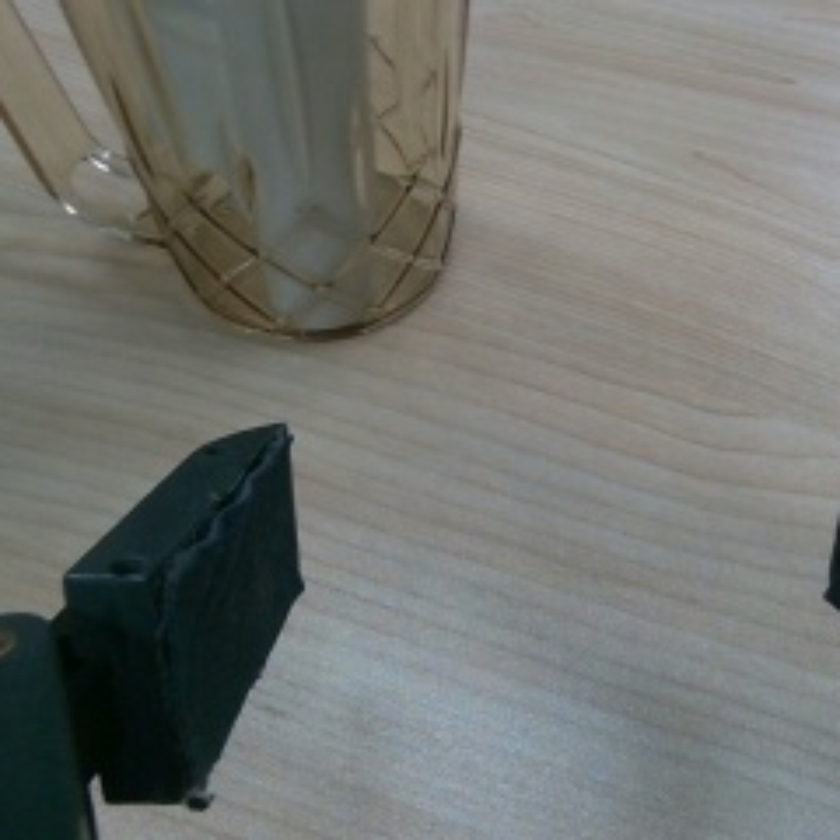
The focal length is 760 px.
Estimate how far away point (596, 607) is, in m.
0.145
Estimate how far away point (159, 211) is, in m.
0.163
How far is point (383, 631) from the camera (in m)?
0.140
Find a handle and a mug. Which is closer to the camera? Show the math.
Handle: at (64, 152), depth ≈ 17.9 cm
Mug: at (281, 99), depth ≈ 13.6 cm
Compare the depths: 13.6 < 17.9
Answer: mug
